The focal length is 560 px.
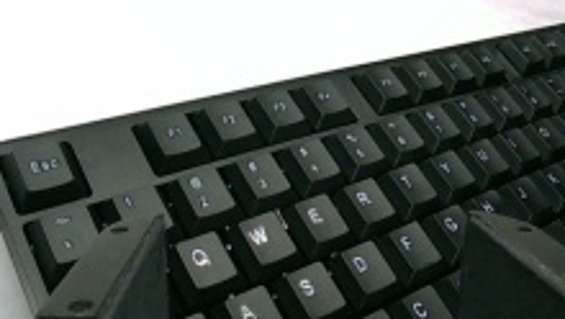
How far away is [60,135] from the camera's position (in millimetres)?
153

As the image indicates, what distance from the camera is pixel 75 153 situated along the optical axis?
0.497 ft

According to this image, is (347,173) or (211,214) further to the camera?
(347,173)

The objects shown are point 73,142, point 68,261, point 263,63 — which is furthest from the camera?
point 263,63

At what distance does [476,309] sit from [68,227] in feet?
0.313

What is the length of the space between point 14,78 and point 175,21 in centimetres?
6.9

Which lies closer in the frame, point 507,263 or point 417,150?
point 507,263

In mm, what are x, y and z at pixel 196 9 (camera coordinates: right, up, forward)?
(-36, 62, 237)

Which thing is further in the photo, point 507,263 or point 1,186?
point 1,186

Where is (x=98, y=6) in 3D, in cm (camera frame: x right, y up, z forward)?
(-7.2, 5.9, 22.0)

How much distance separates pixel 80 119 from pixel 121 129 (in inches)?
1.16

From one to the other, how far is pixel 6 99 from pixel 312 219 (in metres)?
0.106

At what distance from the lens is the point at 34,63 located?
19.2 cm

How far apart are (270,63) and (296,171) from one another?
0.075 m

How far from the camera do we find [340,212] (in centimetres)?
16.8

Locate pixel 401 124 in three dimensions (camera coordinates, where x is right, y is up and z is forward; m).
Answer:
(0.041, 0.011, 0.193)

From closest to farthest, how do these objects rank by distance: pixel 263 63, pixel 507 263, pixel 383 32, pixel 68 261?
pixel 507 263 → pixel 68 261 → pixel 263 63 → pixel 383 32

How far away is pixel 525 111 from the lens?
226 millimetres

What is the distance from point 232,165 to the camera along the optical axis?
16.2cm

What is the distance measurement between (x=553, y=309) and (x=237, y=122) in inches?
4.45

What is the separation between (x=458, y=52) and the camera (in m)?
0.239

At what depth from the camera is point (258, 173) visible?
0.161 m

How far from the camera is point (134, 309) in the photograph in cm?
7.9
